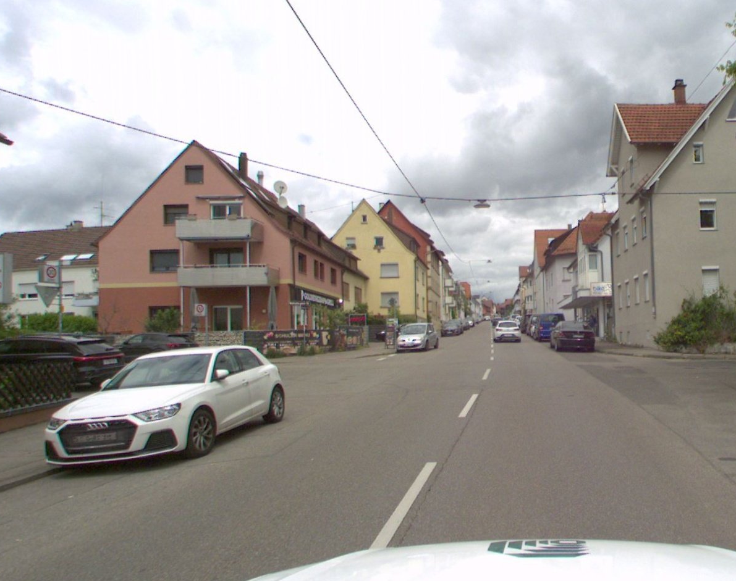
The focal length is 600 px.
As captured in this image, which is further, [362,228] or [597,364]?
[362,228]

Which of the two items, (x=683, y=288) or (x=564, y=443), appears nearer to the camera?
(x=564, y=443)

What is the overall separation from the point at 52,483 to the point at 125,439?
982 mm

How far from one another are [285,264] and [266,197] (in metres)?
11.5

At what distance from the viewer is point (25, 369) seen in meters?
12.6

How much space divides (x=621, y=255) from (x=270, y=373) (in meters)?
25.1

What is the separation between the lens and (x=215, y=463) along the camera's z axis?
26.6 ft

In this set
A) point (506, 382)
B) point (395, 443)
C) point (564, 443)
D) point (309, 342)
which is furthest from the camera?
point (309, 342)

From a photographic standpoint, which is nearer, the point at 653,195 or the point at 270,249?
the point at 653,195

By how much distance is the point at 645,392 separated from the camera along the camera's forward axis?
11301 millimetres

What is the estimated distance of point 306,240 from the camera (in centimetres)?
4633

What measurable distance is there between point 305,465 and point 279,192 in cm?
4286

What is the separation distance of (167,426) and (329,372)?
49.5ft

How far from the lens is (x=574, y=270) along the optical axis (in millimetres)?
51420

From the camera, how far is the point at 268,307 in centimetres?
3970

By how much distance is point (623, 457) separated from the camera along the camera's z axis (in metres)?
5.96

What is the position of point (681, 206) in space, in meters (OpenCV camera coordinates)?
(13.67, -3.74, 23.87)

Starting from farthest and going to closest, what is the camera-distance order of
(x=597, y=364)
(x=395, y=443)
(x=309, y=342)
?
1. (x=309, y=342)
2. (x=597, y=364)
3. (x=395, y=443)

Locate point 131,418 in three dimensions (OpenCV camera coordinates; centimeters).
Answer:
(-264, 153, 810)

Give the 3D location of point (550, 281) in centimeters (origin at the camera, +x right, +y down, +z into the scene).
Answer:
(2196, -113, 6894)

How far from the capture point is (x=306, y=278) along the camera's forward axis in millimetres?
42864

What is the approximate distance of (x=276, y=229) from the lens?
3996 centimetres

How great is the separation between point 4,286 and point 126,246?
26.9 m
